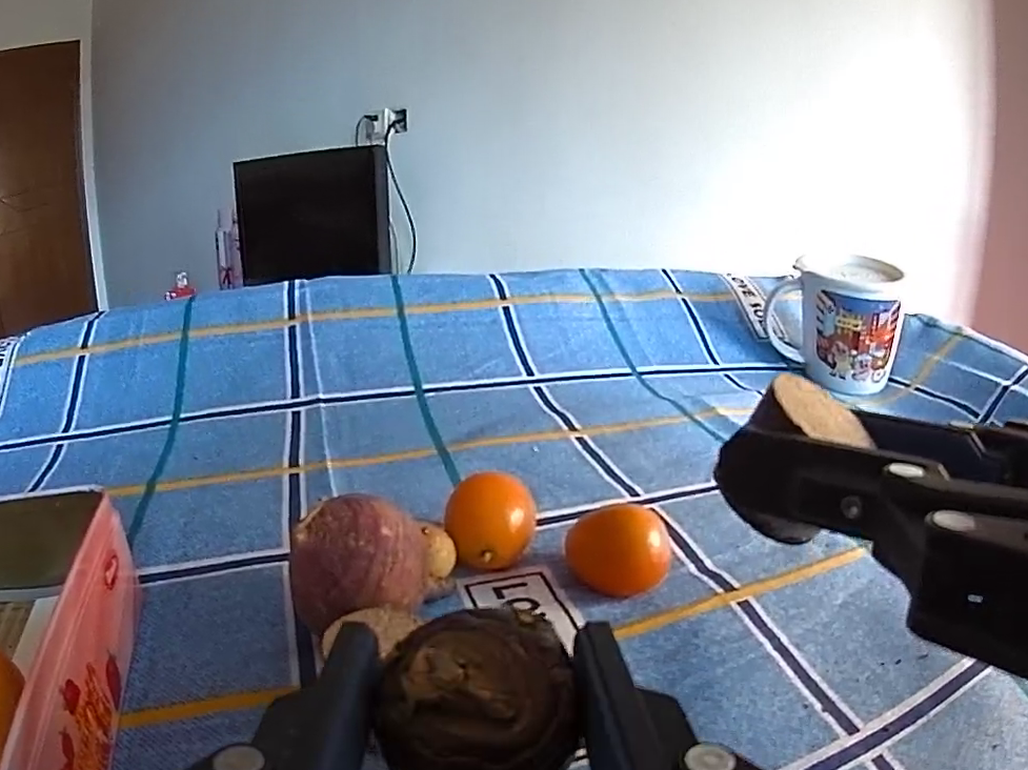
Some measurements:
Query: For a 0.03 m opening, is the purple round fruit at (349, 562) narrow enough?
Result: no
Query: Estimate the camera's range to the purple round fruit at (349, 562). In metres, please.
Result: approximately 0.184 m
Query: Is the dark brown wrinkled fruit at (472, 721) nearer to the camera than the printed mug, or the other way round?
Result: the dark brown wrinkled fruit
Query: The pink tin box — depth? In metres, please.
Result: approximately 0.144 m
